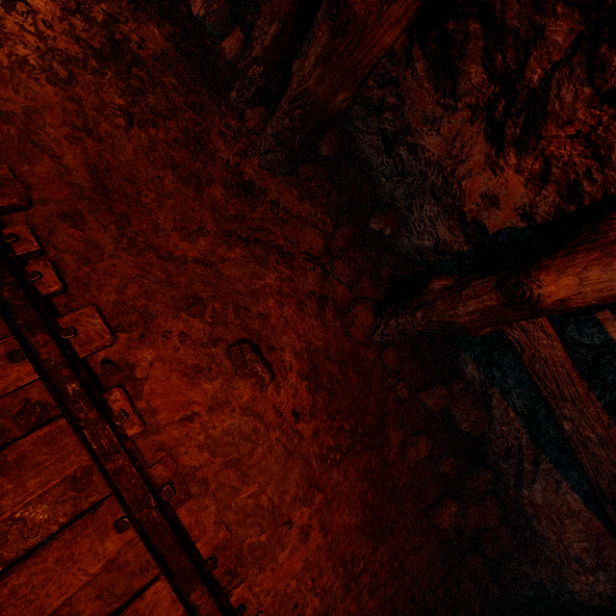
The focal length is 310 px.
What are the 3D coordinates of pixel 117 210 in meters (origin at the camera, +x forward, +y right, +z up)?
(1.75, -1.08, 0.56)

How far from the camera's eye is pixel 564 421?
2002 mm

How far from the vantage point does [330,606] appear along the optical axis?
1770 millimetres

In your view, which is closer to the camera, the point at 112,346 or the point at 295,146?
the point at 112,346

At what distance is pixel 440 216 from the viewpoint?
8.10 feet

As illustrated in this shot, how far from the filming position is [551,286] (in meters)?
1.33

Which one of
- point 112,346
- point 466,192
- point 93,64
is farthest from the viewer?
point 466,192

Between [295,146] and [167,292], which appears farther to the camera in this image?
[295,146]

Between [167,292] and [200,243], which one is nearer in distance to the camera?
[167,292]

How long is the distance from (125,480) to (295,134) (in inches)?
84.9

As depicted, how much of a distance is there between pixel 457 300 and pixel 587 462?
1466mm

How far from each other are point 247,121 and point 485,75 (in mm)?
1607

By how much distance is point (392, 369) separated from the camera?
2414 millimetres

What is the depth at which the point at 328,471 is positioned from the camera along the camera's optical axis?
1.90 metres

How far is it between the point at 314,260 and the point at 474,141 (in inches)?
54.1

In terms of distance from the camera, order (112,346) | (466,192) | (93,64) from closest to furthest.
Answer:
(112,346) → (93,64) → (466,192)

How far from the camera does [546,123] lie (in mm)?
1674

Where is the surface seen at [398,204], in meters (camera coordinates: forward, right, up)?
(2.76, 0.82, 0.93)

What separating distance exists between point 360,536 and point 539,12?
10.3 ft

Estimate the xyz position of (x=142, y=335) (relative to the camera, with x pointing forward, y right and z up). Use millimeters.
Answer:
(1686, -903, -150)

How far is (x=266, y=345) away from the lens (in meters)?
1.90

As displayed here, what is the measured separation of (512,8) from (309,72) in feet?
3.76

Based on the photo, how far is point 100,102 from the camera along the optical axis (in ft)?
5.59
